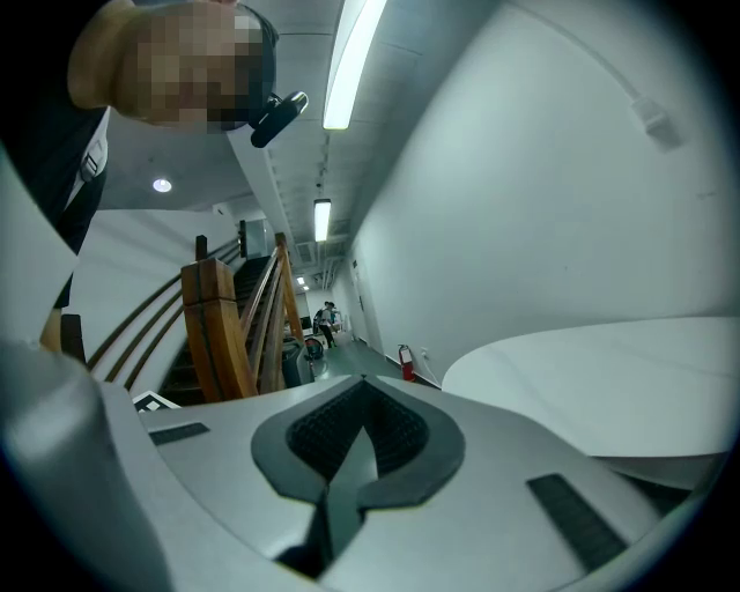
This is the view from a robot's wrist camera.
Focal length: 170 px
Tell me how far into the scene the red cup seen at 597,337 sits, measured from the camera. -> Not in frame.
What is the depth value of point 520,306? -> 2.1 feet.
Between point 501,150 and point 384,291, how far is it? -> 6.3 feet.
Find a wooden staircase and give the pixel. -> 227,325
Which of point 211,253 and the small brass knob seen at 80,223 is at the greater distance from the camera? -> Small brass knob not visible.
